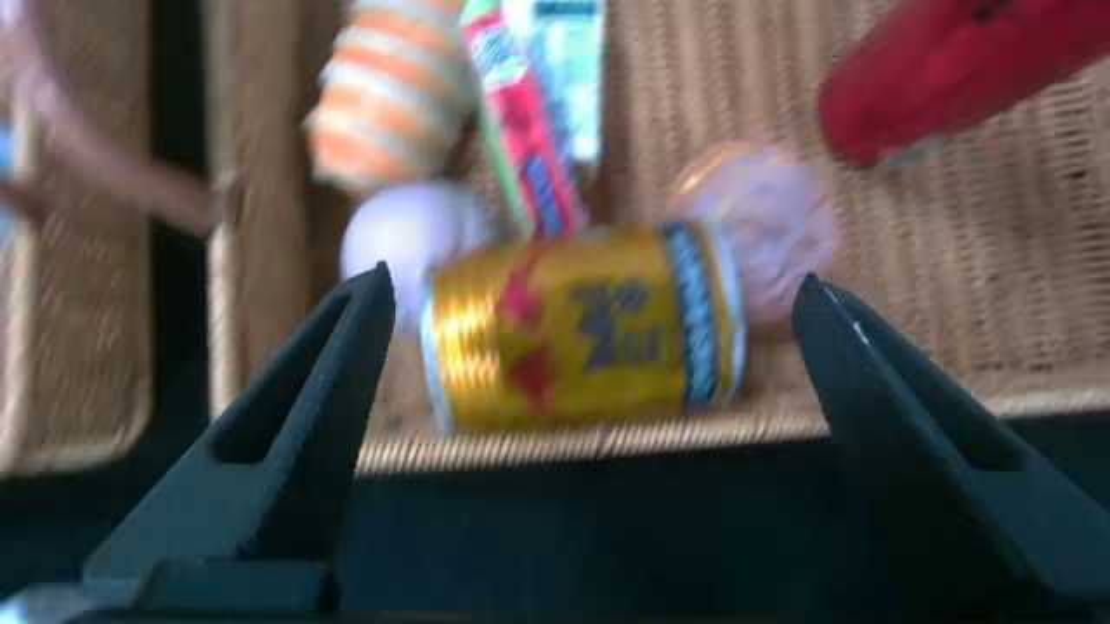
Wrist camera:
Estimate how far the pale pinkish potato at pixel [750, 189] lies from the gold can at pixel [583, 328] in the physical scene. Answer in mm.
89 millimeters
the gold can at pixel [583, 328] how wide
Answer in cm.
6.0 centimeters
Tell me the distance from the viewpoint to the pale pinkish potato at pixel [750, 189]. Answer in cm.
20.9 centimeters
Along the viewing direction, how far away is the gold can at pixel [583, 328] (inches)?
6.8 inches
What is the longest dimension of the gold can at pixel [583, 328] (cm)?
10.0 centimeters
